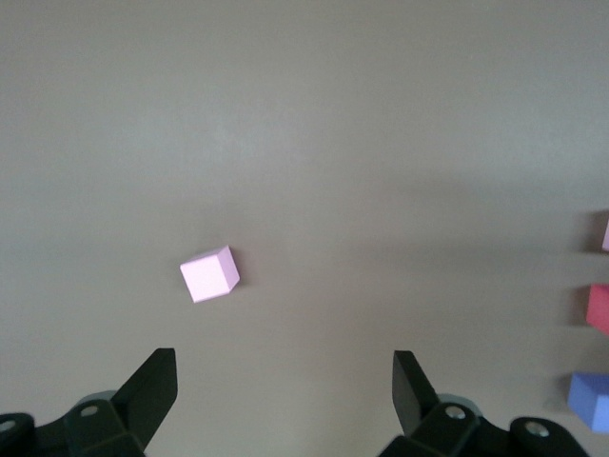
What's the remaining forward stroke to the loose pink cube? (in inches) Just the number. -> 15.1
left or right of the jaws: the loose pink cube -> left
